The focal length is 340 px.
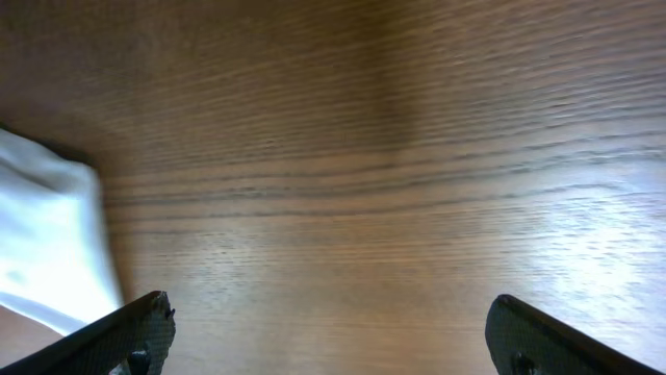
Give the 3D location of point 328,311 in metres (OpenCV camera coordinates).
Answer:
(-0.001, 0.068, 0.184)

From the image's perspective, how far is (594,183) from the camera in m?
0.121

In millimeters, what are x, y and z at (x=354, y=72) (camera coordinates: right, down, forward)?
(9, -42, 123)

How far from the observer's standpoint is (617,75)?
105 mm

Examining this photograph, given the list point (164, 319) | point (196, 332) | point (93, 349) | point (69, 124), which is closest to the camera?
point (93, 349)

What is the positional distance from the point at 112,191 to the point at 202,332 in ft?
0.353

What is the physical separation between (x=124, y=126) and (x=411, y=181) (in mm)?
135

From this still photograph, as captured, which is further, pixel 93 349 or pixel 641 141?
pixel 641 141

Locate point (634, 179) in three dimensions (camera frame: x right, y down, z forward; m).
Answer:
(0.107, -0.002, 0.118)

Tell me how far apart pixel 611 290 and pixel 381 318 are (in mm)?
101

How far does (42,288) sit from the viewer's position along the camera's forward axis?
24.2 centimetres

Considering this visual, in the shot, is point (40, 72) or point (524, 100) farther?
point (40, 72)

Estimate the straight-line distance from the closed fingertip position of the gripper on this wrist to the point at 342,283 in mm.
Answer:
79

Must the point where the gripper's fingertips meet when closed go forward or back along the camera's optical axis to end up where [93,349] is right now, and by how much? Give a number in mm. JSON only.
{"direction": "back", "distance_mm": 31}

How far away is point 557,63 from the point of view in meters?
0.108

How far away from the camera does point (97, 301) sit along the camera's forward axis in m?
0.234

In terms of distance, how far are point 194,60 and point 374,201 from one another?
3.70 inches

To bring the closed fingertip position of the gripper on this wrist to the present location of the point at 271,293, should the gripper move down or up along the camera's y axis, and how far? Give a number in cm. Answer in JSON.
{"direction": "down", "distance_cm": 2.5}

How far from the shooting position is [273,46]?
0.413ft

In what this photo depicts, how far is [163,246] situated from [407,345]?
146 millimetres

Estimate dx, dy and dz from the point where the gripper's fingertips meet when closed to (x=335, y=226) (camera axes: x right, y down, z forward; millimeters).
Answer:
(3, -16, 62)

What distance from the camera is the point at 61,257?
0.720 feet

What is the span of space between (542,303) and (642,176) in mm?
66

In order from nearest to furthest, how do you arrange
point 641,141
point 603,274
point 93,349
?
1. point 93,349
2. point 641,141
3. point 603,274

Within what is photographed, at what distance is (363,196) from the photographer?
5.75 inches

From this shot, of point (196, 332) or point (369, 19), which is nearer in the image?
point (369, 19)

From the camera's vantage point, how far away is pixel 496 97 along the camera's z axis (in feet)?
0.381
